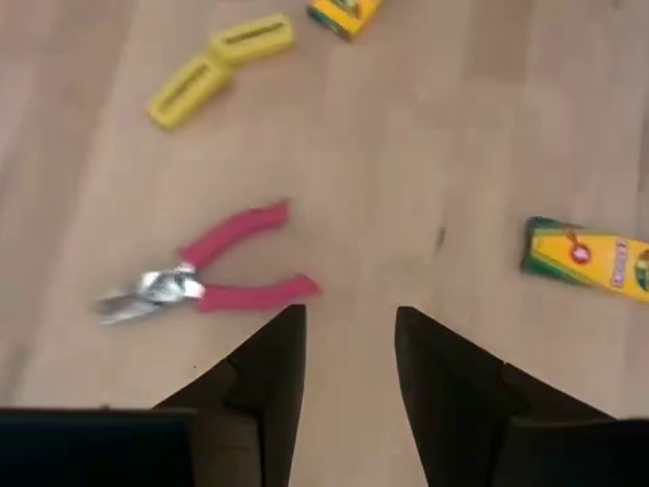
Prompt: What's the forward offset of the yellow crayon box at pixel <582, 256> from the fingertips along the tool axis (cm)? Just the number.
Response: 18.1

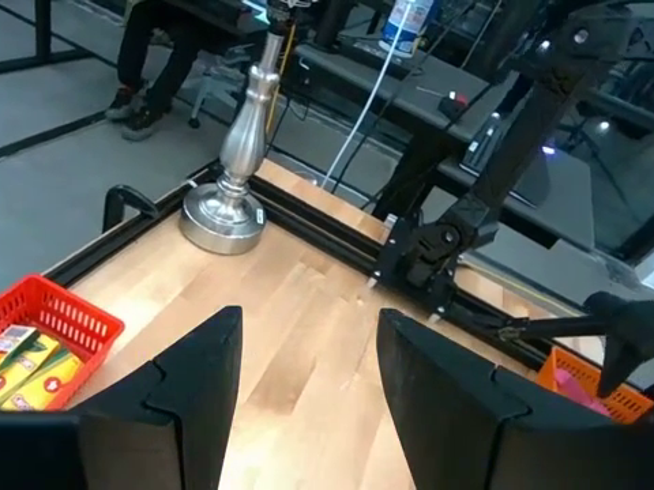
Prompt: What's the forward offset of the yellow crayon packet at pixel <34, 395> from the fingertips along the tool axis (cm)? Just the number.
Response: 22.5

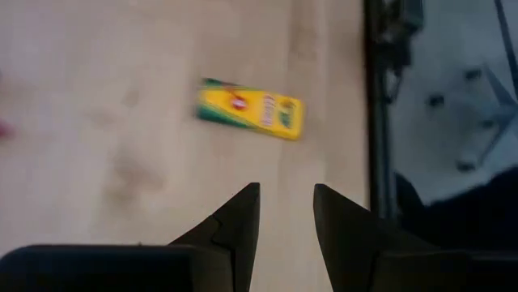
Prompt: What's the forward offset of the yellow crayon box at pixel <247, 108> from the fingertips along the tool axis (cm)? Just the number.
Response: 14.8

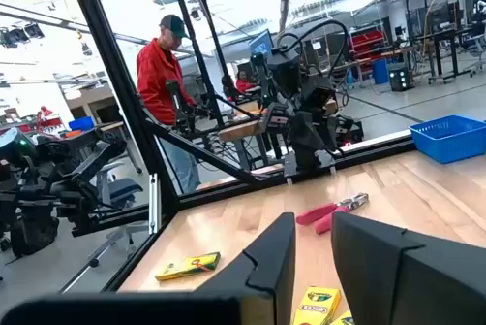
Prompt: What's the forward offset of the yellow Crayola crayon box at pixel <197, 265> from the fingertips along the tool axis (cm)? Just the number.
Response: 31.4

